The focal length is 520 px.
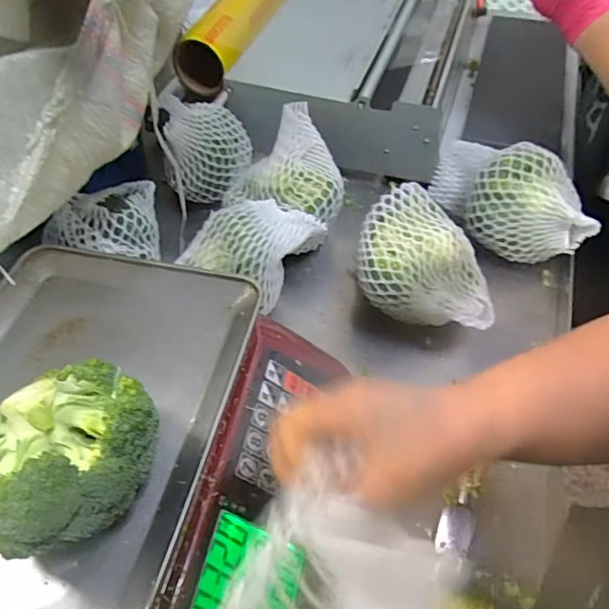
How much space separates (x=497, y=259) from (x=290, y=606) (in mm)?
515

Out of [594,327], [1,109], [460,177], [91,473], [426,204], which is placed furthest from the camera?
[460,177]

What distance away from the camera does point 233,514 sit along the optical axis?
377 mm

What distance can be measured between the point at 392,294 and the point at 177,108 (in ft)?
1.129

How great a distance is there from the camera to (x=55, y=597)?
0.308 metres

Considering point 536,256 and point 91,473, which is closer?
point 91,473

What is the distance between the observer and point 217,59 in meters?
0.805

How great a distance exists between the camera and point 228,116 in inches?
27.56

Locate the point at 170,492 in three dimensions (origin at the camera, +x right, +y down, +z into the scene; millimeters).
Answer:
(-92, 129, 347)

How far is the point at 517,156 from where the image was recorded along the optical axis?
609 millimetres

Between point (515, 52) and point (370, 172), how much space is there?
449 millimetres

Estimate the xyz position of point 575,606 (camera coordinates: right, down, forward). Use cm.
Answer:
(14.2, 16.0, 28.4)

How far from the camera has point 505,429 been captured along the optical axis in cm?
28.6

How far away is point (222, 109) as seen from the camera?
69.7 cm

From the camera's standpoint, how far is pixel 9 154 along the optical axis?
47.1cm

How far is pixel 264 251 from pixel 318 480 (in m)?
0.308

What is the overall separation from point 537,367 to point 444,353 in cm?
27.3

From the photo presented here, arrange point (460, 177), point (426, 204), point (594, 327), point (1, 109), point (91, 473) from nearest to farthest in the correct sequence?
point (91, 473) → point (594, 327) → point (1, 109) → point (426, 204) → point (460, 177)

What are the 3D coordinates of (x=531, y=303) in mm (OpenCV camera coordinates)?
(264, -1, 626)

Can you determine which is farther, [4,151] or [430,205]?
[430,205]

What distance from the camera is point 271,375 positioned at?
17.78 inches

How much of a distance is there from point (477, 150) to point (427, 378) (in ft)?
1.019

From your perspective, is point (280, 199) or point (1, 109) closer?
point (1, 109)
